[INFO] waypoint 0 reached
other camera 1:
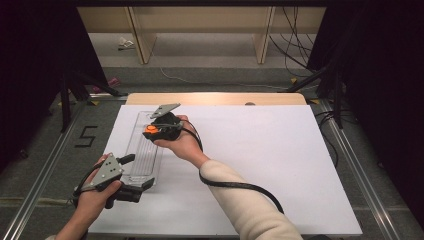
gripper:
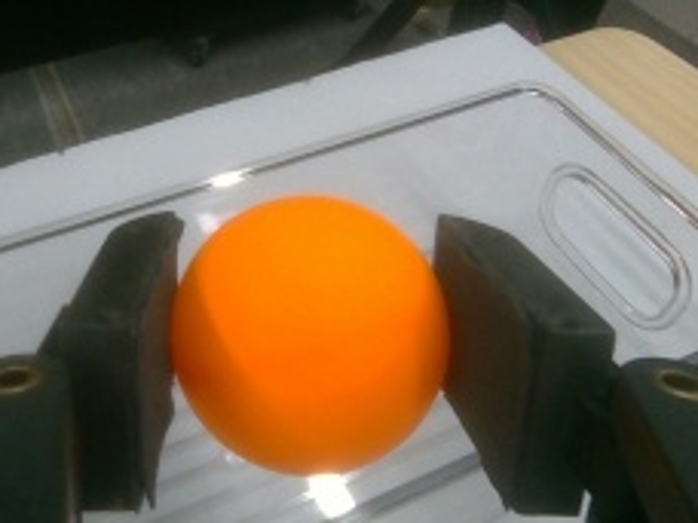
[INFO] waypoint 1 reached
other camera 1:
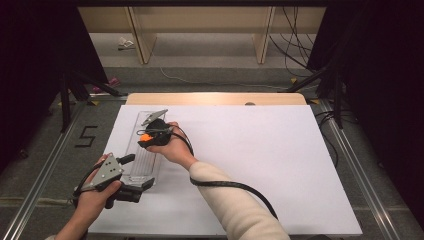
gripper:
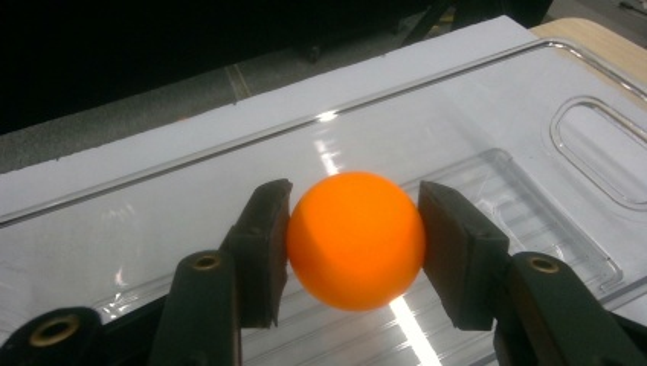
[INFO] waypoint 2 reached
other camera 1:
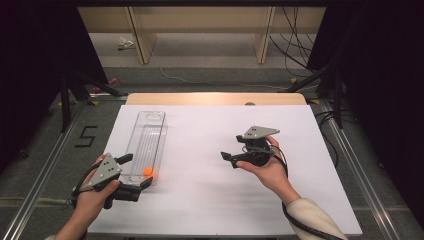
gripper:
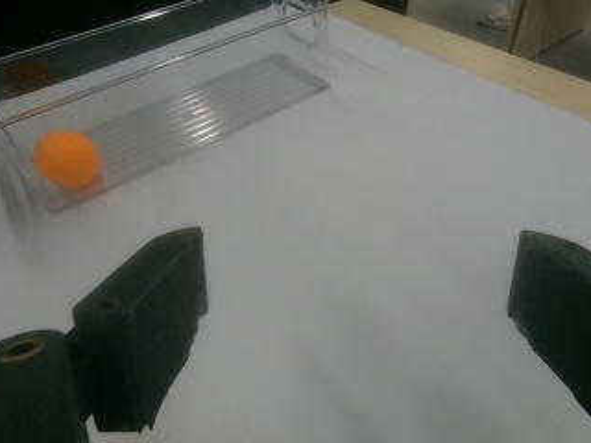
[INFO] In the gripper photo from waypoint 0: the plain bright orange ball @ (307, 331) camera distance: 0.073 m
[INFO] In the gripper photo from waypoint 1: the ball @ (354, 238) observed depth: 0.070 m
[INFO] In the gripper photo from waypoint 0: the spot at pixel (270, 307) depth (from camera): 0.075 m
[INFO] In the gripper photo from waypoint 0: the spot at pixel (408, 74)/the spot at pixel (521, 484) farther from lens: the spot at pixel (408, 74)
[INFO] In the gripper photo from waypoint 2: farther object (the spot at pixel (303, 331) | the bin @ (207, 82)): the bin @ (207, 82)
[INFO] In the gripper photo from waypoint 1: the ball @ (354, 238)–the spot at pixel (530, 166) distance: 0.175 m
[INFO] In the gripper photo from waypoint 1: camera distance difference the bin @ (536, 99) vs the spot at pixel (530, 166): 0.032 m
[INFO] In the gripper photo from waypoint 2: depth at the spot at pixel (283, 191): 0.283 m
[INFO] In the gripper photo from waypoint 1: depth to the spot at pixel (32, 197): 0.208 m
